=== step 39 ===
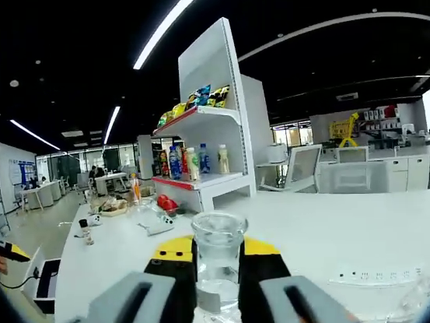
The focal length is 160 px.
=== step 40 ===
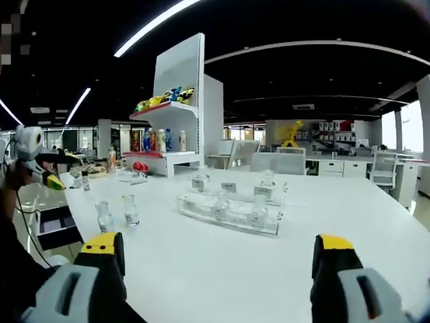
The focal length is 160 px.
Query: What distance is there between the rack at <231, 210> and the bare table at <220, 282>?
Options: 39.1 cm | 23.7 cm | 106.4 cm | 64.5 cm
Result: 23.7 cm
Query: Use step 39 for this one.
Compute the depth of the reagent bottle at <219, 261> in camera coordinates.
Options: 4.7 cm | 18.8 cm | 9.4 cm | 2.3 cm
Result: 9.4 cm
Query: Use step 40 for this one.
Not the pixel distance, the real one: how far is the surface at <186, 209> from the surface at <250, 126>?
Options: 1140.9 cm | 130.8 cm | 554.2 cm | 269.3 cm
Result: 554.2 cm
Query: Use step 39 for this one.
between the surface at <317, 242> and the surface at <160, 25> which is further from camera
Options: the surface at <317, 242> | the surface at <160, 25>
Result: the surface at <160, 25>
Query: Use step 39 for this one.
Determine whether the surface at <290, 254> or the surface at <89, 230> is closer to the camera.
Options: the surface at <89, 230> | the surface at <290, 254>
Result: the surface at <290, 254>
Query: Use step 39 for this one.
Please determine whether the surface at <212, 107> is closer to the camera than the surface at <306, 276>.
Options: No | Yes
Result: No
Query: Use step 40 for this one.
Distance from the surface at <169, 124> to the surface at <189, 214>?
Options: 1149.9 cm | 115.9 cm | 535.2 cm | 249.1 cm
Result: 115.9 cm
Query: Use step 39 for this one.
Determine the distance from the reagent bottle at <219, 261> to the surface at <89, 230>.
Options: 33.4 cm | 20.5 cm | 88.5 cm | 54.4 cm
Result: 88.5 cm
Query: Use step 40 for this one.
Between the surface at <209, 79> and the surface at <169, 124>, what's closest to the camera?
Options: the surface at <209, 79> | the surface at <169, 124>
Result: the surface at <169, 124>
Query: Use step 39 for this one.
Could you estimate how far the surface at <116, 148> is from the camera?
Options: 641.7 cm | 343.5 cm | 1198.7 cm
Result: 641.7 cm
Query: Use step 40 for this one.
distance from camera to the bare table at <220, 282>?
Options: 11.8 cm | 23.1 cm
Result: 23.1 cm
